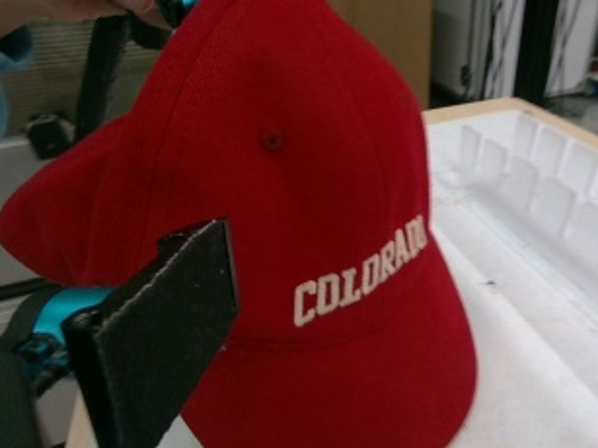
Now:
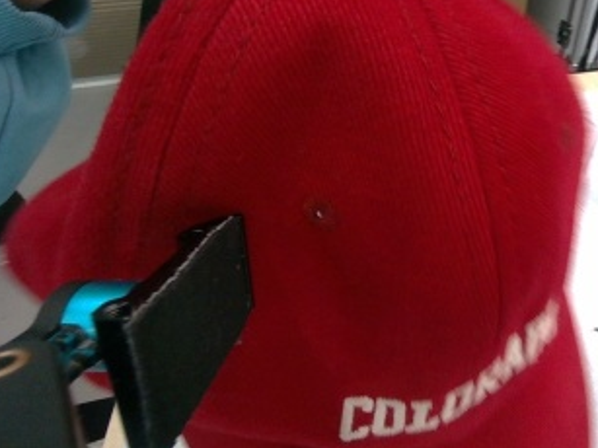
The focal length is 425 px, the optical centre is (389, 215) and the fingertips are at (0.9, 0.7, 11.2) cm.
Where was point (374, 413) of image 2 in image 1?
[318, 293]
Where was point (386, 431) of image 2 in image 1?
[327, 308]
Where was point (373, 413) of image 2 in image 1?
[316, 294]
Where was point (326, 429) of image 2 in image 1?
[285, 320]
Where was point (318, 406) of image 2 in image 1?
[277, 301]
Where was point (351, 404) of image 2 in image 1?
[301, 290]
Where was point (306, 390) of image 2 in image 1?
[266, 294]
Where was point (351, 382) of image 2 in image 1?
[299, 274]
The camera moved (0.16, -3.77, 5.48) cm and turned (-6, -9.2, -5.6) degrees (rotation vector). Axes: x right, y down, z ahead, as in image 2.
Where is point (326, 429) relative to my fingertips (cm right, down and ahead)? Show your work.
Same point in image 1: (285, 320)
Lens distortion: small
With the camera's turn undone = (285, 320) rotated by (6, 9.2, 5.6) degrees = (349, 265)
Disparity in y = 265 - 429 = -164 px
Pixels from centre = 265 - 215 = 50 px
Depth = (focal length * move down - pixels from centre * move ahead) / disparity = (425 * (-3.77) - 50 * 5.48) / (-164) = (-1602.25 - 274) / (-164) = -1876.25 / (-164) = 11.4 cm
Right of the camera = (x - centre x) * depth / focal length = (326 - 389) * 11.4 / 425 = -1.7 cm
Down from the camera = (y - centre y) * depth / focal length = (429 - 215) * 11.4 / 425 = 5.7 cm
Offset = (right, down, depth) - fingertips = (-1.7, 5.7, 11.4) - (0.9, 0.7, 11.2) = (-2.6, 5.0, 0.2) cm
If I closed now, would that point be between the fingertips? no
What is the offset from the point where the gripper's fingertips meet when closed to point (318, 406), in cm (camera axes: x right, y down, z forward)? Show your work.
Same point in image 1: (277, 301)
Lens distortion: small
With the camera's turn undone = (277, 301) rotated by (6, 9.2, 5.6) degrees = (343, 246)
Disparity in y = 246 - 406 = -160 px
Pixels from centre = 246 - 215 = 31 px
Depth = (focal length * move down - pixels from centre * move ahead) / disparity = (425 * (-3.77) - 31 * 5.48) / (-160) = (-1602.25 - 169.88) / (-160) = -1772.13 / (-160) = 11.1 cm
Right of the camera = (x - centre x) * depth / focal length = (318 - 389) * 11.1 / 425 = -1.9 cm
Down from the camera = (y - centre y) * depth / focal length = (406 - 215) * 11.1 / 425 = 5.0 cm
Offset = (right, down, depth) - fingertips = (-1.9, 5.0, 11.1) - (0.9, 0.7, 11.2) = (-2.8, 4.3, -0.1) cm
If I closed now, would that point be between the fingertips? no
